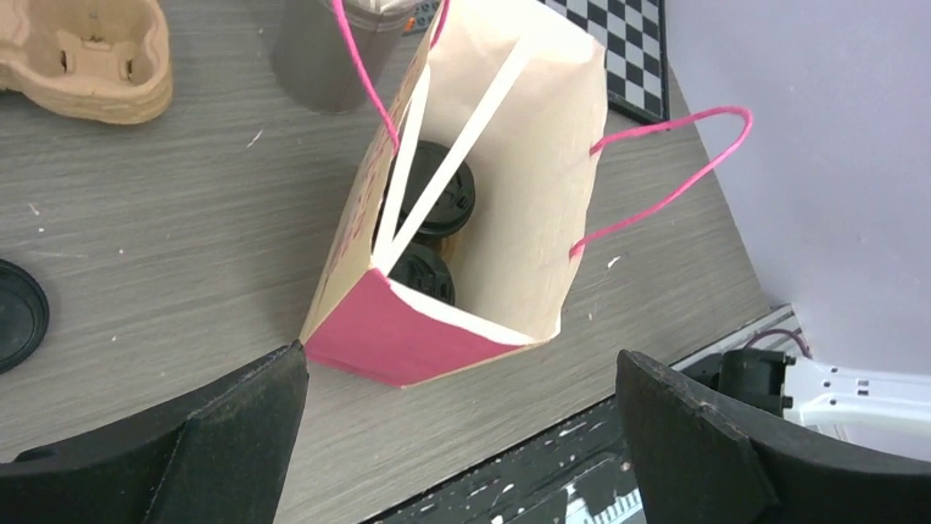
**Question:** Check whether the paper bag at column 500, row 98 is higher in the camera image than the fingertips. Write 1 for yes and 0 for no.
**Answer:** 1

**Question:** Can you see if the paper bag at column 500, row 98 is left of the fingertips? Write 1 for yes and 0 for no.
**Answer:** 0

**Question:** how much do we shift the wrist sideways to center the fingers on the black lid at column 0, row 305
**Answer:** left 34.3 centimeters

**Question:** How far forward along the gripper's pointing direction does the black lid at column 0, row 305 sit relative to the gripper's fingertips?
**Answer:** 15.9 centimeters

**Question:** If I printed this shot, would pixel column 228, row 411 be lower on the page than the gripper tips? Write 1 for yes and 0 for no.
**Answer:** 1

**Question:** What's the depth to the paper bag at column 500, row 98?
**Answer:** 35.8 centimeters

